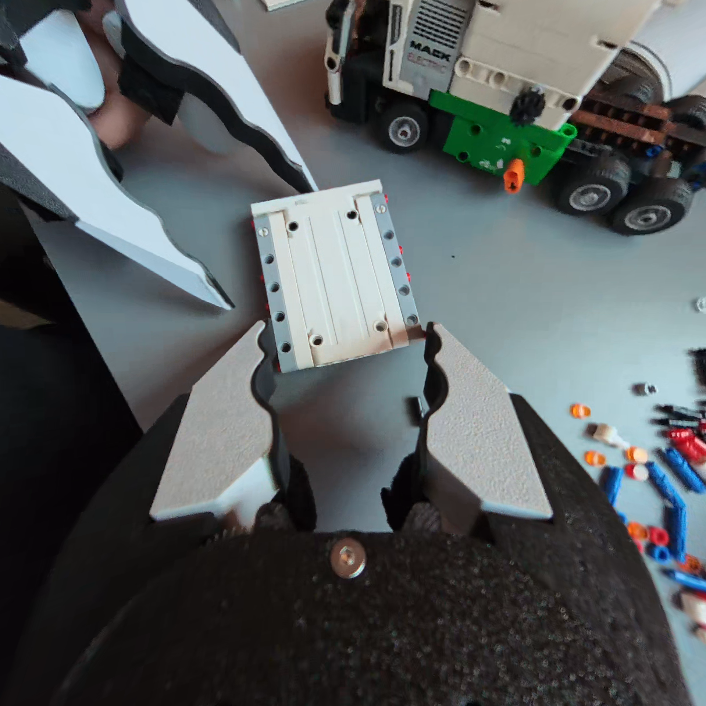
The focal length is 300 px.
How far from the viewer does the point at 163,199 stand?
7.00 inches

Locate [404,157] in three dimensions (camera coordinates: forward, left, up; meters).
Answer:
(0.185, -0.032, 0.123)

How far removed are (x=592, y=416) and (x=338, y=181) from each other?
19.6 centimetres

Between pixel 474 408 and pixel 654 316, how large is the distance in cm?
16.3

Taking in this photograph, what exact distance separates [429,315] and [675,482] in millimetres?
149

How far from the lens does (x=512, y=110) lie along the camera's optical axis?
12.7cm

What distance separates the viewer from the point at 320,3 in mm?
207

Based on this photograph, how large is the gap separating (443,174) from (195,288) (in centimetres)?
15.9

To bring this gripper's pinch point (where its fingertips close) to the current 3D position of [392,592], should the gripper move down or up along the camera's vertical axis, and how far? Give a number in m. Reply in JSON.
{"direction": "down", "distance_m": 0.052}

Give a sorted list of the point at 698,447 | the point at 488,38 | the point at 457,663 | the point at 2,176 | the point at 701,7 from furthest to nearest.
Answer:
the point at 701,7 > the point at 698,447 > the point at 488,38 > the point at 2,176 > the point at 457,663

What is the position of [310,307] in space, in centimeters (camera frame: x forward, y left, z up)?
(14.9, 2.1, 2.3)

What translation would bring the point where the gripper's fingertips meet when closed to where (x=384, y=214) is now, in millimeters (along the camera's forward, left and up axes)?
(7, -18, 59)

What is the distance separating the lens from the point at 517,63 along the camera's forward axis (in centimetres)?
12.1

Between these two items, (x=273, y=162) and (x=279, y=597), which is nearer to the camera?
(x=279, y=597)

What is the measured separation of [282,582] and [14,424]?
16.6cm

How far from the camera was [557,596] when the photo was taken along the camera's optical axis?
0.048 metres

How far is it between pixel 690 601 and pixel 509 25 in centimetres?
25.8

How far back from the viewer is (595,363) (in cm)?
16.2

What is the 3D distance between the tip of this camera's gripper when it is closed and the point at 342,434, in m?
0.058

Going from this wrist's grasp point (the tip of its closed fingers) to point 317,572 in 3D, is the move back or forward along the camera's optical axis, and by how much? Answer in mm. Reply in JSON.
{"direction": "back", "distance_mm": 105}

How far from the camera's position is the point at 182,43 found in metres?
0.114

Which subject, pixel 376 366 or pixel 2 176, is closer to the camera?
pixel 2 176

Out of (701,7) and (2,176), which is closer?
(2,176)

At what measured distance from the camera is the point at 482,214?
0.586ft

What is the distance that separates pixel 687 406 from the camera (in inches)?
6.20

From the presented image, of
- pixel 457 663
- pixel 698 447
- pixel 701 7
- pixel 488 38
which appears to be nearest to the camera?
pixel 457 663

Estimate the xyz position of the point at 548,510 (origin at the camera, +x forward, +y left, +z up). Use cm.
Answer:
(6.0, -4.0, -3.2)
